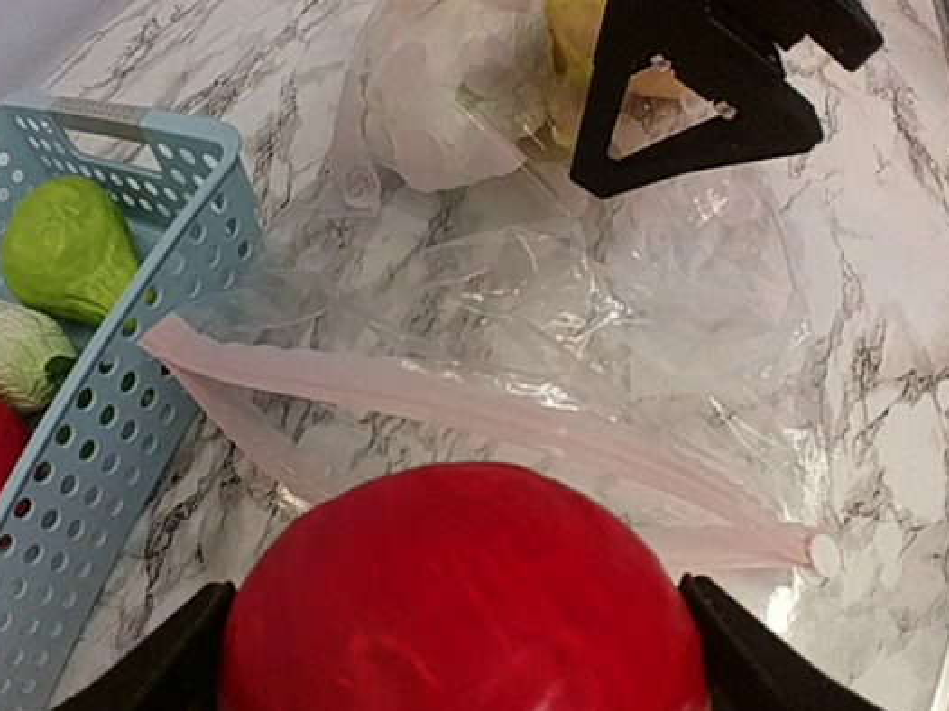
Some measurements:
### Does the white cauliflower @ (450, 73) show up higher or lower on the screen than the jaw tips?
In the image, the white cauliflower @ (450, 73) appears higher than the jaw tips.

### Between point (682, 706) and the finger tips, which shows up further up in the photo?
The finger tips are further up in the photo.

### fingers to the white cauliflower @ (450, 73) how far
It's 8.1 in.

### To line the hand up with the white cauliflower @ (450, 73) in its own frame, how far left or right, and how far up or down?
Move the gripper 0.1 in left and 2.9 in up.

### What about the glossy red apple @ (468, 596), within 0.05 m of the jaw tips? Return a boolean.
true

